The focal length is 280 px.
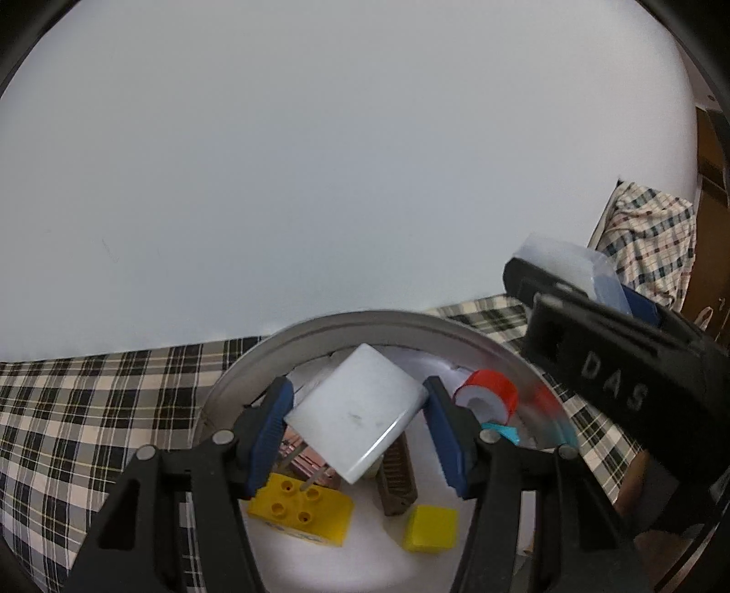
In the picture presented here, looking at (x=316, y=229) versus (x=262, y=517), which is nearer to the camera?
(x=262, y=517)

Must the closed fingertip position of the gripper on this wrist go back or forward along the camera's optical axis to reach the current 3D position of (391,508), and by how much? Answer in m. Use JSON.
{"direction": "forward", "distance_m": 0.021}

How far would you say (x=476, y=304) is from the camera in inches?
15.81

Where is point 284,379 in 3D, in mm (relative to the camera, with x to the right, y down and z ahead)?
(-29, 27, 109)

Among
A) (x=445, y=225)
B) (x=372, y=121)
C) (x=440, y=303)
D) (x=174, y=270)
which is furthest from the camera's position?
(x=440, y=303)

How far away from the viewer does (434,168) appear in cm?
26.4

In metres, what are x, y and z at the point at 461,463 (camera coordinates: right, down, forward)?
(0.030, 0.043, 0.068)

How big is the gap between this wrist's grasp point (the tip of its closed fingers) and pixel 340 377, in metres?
0.028

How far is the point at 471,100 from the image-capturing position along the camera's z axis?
0.221 m

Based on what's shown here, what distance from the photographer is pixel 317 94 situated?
0.188m

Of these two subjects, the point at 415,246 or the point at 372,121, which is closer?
the point at 372,121

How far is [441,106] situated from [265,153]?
0.184 metres

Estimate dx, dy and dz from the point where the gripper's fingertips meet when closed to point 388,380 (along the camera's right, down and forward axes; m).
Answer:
(0.012, -0.009, -0.027)

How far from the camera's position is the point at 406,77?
19.5 cm

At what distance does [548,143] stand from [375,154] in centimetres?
27.8

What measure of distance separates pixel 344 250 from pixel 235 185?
13.1cm

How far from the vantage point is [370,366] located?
107mm

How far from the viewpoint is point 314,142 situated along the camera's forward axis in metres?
0.216

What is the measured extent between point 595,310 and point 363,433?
0.091 m

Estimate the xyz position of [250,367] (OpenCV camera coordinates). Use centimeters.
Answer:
(-8.2, 4.2, 20.2)

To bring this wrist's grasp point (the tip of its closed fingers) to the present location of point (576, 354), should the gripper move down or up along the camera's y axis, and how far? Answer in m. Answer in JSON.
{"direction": "up", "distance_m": 0.023}

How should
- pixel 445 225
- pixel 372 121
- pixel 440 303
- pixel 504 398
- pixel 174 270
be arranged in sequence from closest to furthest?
pixel 504 398
pixel 372 121
pixel 174 270
pixel 445 225
pixel 440 303

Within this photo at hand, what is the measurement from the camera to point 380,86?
0.196 meters

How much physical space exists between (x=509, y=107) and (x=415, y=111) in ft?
0.457

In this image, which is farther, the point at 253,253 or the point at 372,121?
the point at 253,253

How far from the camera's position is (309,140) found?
21.3 cm

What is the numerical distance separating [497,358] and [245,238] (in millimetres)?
264
